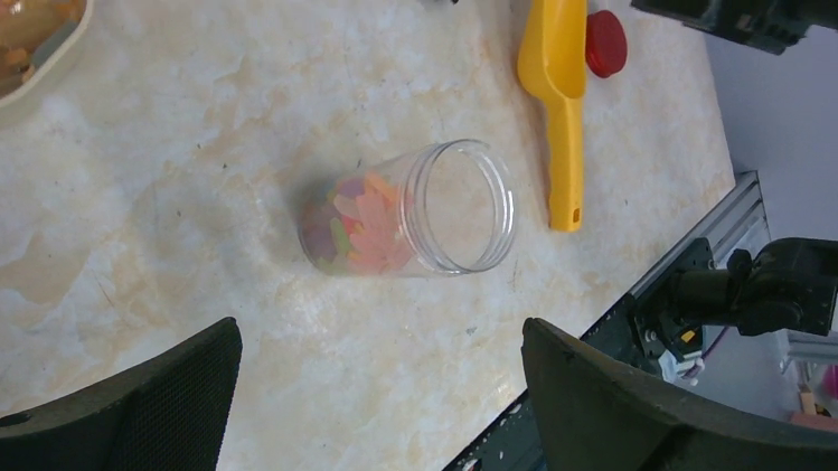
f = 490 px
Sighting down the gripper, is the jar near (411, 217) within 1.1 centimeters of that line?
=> no
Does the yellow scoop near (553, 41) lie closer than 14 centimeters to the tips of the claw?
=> no
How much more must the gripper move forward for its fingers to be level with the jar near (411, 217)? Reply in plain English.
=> Ignoring sideways offset, the jar near (411, 217) is ahead of the fingertips along the gripper's pointing direction by 7.3 centimeters.
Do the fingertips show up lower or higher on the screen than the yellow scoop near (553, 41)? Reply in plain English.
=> The fingertips are lower in the 2D image.
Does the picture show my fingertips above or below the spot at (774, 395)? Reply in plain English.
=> In the picture, the fingertips are above the spot at (774, 395).
